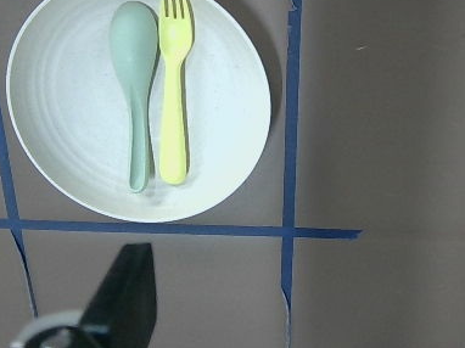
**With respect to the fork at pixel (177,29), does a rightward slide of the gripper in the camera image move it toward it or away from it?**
away from it

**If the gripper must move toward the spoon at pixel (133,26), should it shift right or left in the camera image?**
left

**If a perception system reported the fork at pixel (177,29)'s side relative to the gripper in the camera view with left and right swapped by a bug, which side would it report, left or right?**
right

